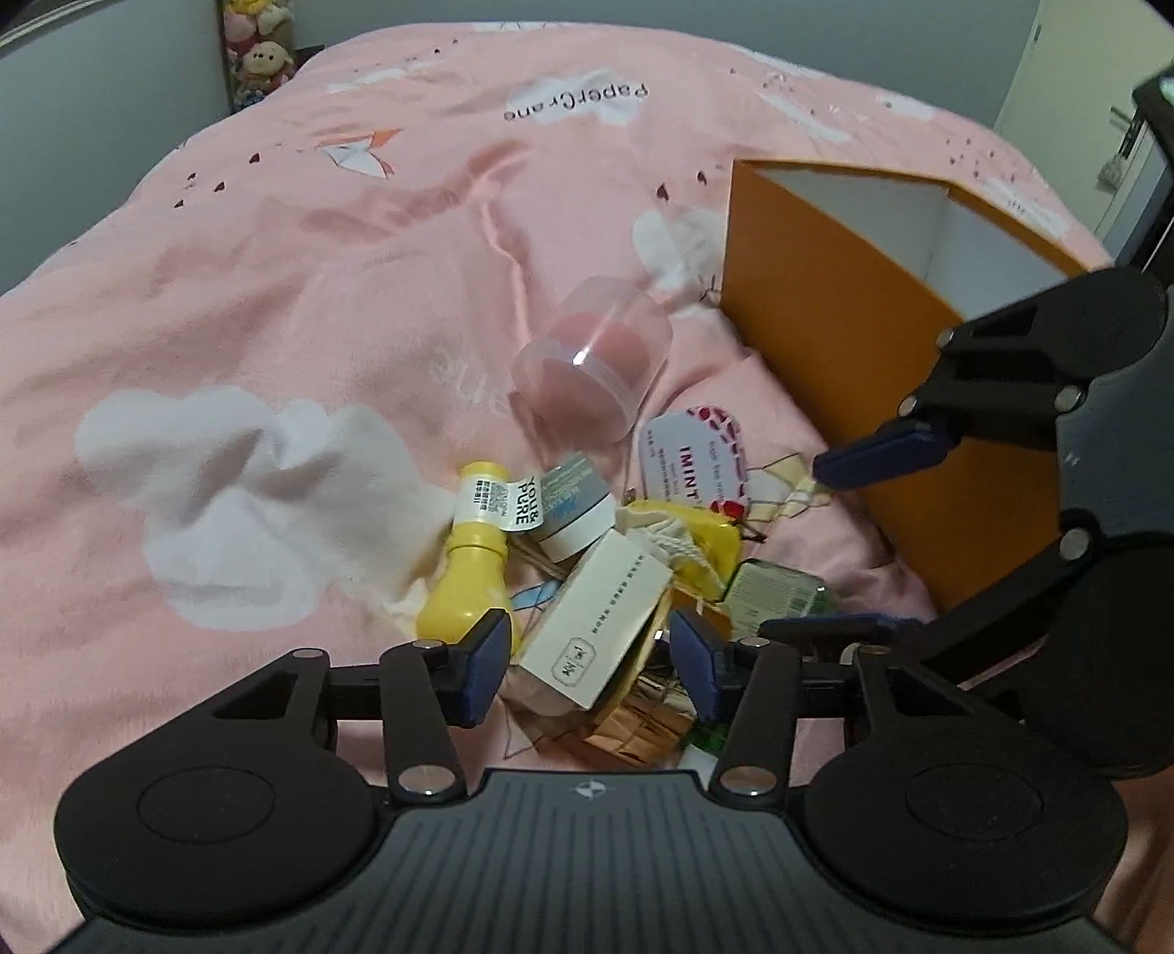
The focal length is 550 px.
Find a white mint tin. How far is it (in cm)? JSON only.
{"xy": [694, 458], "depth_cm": 24.4}
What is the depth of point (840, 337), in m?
0.245
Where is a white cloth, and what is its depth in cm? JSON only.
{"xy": [667, 539], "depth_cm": 21.1}
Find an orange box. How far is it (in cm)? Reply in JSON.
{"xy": [829, 323], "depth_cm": 25.0}
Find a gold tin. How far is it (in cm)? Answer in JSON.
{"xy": [646, 722], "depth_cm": 17.7}
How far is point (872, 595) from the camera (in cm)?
21.4
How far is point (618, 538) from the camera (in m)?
0.188
